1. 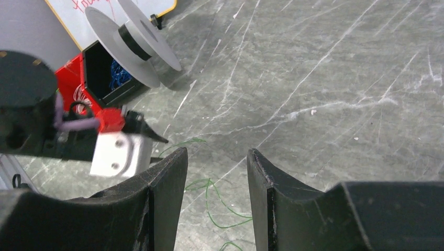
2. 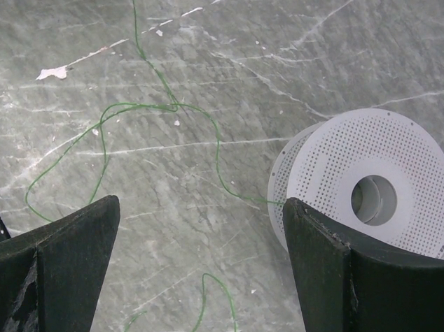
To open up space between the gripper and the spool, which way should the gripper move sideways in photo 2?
left
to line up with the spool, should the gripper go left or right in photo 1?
left
